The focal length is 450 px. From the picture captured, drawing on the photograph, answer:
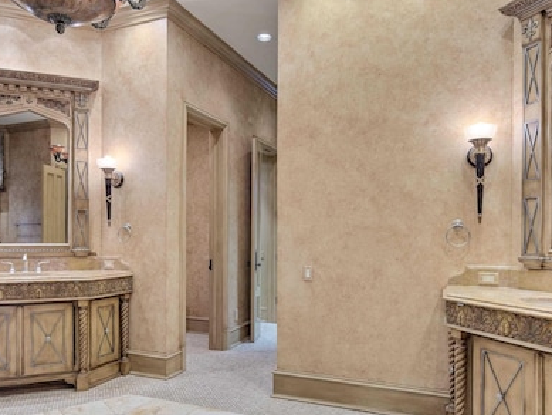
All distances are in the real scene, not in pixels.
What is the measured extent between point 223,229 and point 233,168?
2.60ft

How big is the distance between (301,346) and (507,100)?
2.45m

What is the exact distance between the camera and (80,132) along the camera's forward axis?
184 inches

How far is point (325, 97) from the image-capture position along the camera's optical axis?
12.5 feet

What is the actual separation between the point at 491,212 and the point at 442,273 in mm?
560

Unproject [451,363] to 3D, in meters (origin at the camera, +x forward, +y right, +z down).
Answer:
(2.96, 1.19, 1.06)

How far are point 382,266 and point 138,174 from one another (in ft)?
8.46

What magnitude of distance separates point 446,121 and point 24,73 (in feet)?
12.7

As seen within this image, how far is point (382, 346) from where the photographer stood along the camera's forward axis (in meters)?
3.46

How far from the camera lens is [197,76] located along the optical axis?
5021mm

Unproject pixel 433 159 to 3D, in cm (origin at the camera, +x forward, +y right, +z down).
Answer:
(342, 119, -35)

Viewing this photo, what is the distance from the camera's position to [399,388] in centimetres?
335

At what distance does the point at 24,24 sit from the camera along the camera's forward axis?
4536mm

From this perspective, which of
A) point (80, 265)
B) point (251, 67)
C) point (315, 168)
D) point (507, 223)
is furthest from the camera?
point (251, 67)

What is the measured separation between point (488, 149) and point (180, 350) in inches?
133

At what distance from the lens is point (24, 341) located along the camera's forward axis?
3.77 meters

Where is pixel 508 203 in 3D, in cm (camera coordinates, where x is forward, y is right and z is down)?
(319, 165, -2)

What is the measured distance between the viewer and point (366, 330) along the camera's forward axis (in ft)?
11.6

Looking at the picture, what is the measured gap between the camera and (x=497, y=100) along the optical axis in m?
3.28

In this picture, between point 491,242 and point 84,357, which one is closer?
point 491,242

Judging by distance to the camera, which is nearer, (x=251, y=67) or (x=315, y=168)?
(x=315, y=168)

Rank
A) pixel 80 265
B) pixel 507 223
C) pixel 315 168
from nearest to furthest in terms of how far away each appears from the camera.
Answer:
pixel 507 223, pixel 315 168, pixel 80 265

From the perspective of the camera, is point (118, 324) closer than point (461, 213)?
No
